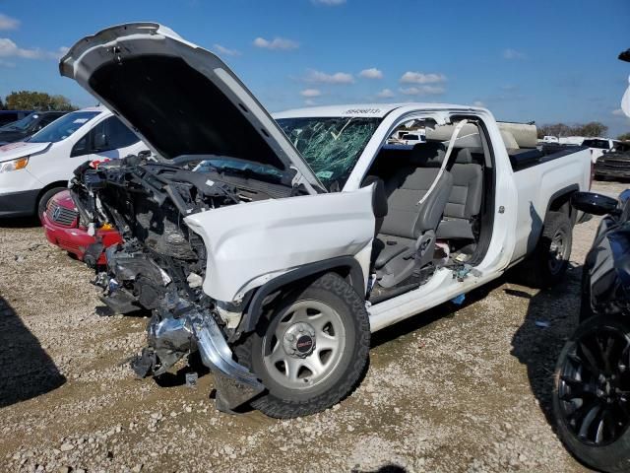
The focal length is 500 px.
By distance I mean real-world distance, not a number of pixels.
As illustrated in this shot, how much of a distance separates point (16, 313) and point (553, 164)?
18.1ft

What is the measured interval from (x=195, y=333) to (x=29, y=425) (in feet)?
4.21

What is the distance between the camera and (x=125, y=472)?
2.65 m

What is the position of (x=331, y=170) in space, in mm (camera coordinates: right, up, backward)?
(114, 459, -3520)

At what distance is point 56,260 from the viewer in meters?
6.41

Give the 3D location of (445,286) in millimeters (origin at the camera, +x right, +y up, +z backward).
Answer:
(1064, -406, -4094)

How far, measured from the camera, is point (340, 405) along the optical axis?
3254 millimetres

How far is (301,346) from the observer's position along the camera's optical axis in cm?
298

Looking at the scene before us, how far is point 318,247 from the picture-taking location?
2.88 meters

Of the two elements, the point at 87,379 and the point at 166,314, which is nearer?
the point at 166,314

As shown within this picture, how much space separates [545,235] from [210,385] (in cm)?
370

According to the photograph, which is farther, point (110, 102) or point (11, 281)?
point (11, 281)

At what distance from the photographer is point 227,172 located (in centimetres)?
375

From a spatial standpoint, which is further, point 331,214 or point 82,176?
point 82,176

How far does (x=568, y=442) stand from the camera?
272 cm

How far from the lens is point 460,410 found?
3.24 metres

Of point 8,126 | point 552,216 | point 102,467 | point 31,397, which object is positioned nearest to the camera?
point 102,467

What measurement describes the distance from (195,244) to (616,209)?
297 centimetres

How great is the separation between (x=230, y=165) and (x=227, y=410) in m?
1.85

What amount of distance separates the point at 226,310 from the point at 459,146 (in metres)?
3.09

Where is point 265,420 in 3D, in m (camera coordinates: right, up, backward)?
(-0.31, -1.13, -3.09)

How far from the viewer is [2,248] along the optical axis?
6.95 metres

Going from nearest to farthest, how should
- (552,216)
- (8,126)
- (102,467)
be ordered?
(102,467)
(552,216)
(8,126)
